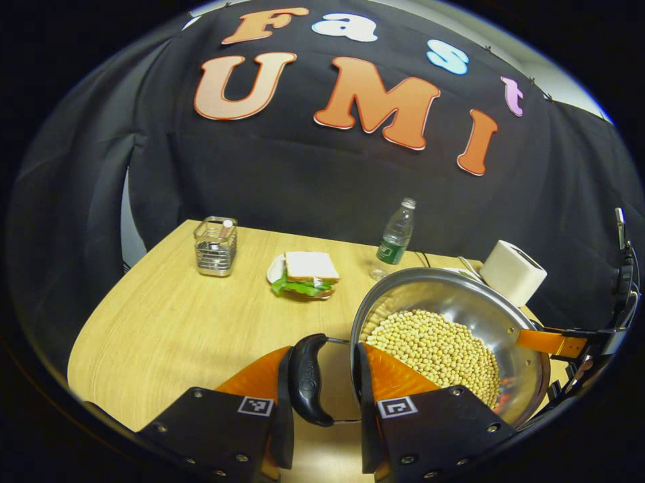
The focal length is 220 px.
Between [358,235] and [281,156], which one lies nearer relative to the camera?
[281,156]

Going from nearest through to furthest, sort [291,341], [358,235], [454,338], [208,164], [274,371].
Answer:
[274,371], [454,338], [291,341], [208,164], [358,235]

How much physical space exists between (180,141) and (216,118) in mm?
166

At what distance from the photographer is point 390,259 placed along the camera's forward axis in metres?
0.474

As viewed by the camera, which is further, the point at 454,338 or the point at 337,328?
the point at 337,328

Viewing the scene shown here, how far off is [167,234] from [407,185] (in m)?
0.910

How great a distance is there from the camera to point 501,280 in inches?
18.79

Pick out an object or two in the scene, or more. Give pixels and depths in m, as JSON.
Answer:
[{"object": "side handle", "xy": [307, 380], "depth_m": 0.090}]

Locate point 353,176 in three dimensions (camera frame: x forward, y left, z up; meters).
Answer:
(0.628, -0.096, 0.229)

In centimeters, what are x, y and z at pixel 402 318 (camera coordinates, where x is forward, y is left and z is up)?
(22.9, -9.6, -10.6)

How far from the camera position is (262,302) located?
1.205 ft

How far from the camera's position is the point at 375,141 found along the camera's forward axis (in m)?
0.565

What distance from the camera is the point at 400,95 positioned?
465 millimetres

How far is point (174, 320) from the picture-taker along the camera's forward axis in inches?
10.37

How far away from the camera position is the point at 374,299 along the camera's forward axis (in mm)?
194

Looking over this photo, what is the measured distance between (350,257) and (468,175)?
1.762 ft

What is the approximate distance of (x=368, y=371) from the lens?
0.094m

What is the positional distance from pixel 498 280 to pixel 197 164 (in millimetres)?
1063
